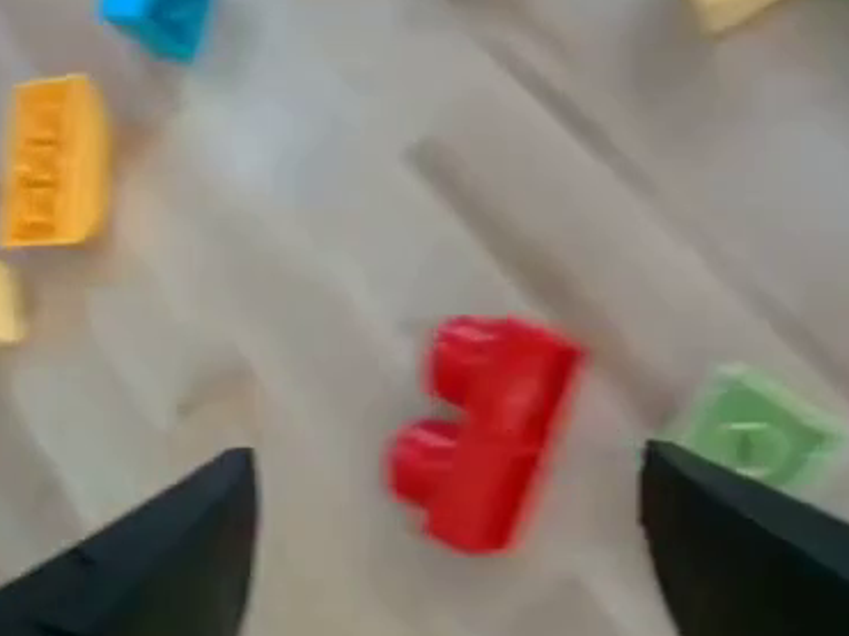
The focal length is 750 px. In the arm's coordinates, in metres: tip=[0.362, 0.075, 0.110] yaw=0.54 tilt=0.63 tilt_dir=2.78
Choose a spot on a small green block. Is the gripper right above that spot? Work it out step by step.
Small green block: at (758, 432)
Spot straight below the gripper: (598, 469)
Offset right in the picture ≈ 0.042 m
Offset up in the picture ≈ 0.010 m
Picture right, in the arm's axes = (cos(yaw), sin(yaw)) = (cos(0.54), sin(0.54)) = (0.858, 0.514)
Picture up, in the arm's axes = (-sin(yaw), cos(yaw)) = (-0.514, 0.858)
Move = offset right × picture right + offset up × picture up = 0.042 × (0.858, 0.514) + 0.010 × (-0.514, 0.858) = (0.031, 0.030) m
Goal = tip + move = (0.362, 0.075) + (0.031, 0.030) = (0.393, 0.105) m
Length of the move = √(0.031² + 0.030²) = 0.043 m
Lined up (within 0.02 m)? 0.043 ≥ 0.02, so no
